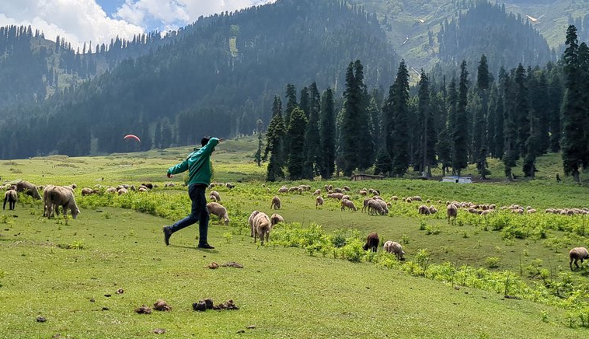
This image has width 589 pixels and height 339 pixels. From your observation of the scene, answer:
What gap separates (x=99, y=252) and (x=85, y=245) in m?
1.61

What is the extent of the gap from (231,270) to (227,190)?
3896 cm

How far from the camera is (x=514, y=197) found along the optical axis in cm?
5248

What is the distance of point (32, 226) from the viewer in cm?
1974

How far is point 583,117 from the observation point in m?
73.6

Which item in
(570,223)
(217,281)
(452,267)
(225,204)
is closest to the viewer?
(217,281)

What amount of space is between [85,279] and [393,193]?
158ft

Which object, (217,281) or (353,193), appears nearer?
(217,281)

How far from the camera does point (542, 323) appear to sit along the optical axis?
12386 mm

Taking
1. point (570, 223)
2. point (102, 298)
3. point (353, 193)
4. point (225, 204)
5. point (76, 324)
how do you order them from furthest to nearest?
point (353, 193)
point (225, 204)
point (570, 223)
point (102, 298)
point (76, 324)

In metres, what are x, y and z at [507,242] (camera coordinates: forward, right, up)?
(25.57, 11.04, -3.80)

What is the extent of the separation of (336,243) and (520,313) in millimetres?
12330

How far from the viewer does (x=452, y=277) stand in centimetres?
1807

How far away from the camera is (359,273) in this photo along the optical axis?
1614 centimetres

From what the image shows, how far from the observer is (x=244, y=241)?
2151cm

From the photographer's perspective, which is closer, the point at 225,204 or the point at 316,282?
the point at 316,282

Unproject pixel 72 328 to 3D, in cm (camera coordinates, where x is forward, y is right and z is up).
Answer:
(759, -332, -238)

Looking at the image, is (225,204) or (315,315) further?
(225,204)

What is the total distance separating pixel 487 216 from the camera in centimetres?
3163

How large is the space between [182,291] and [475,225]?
24.5 meters

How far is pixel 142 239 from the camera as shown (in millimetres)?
18429

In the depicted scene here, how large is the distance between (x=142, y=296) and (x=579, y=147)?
76.4 m

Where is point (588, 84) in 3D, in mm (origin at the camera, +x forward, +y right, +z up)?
(75335, 45059, 13023)
